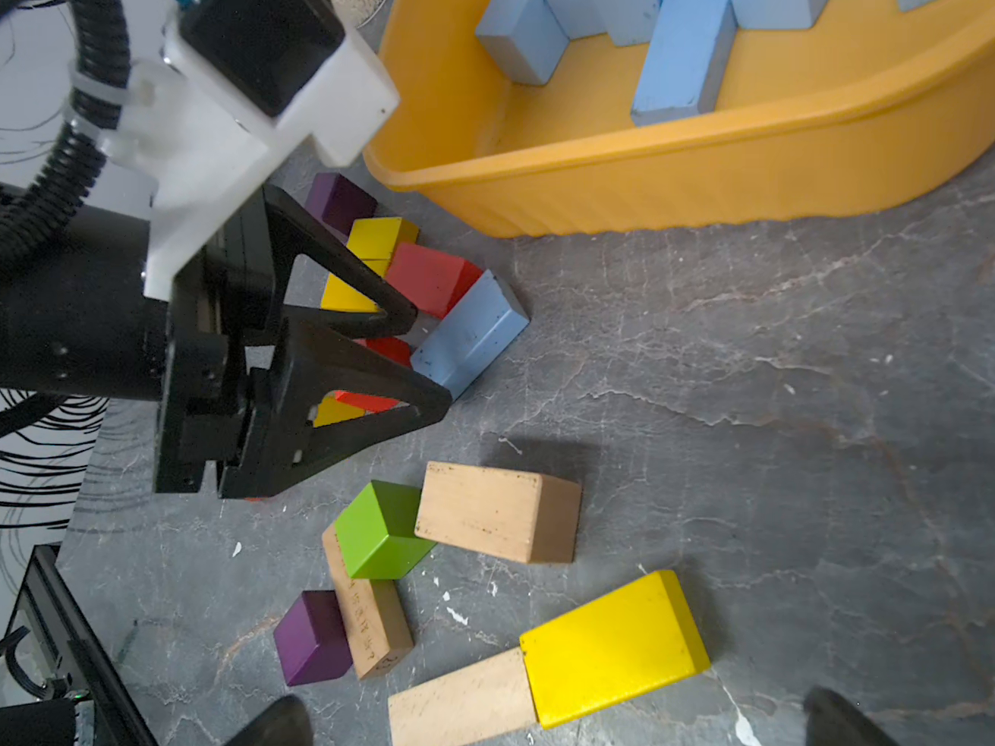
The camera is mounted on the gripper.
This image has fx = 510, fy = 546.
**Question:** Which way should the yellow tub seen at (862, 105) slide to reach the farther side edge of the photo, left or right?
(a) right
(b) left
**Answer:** b

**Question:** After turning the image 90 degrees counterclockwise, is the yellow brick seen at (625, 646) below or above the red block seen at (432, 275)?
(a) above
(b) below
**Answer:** a

